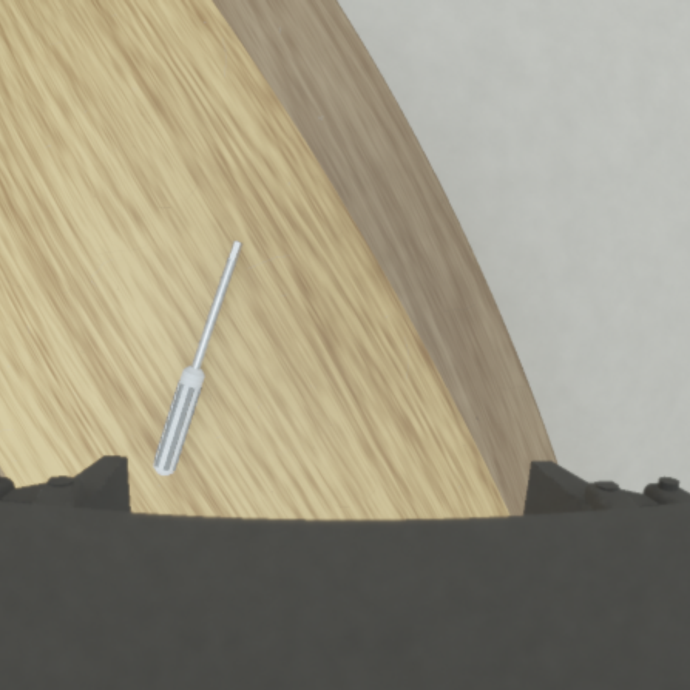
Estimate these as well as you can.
Report the surface at <332, 142>'s offset above or below the gripper's aim line in the end effector's frame. 0.122 m up.
How far is the surface at <125, 324> from the tool's pointing line, up or down, in the wrist camera image? 0.020 m up.
Quick one: lateral offset from the jaws to the screwdriver seen at <192, 382>? 0.063 m to the left.
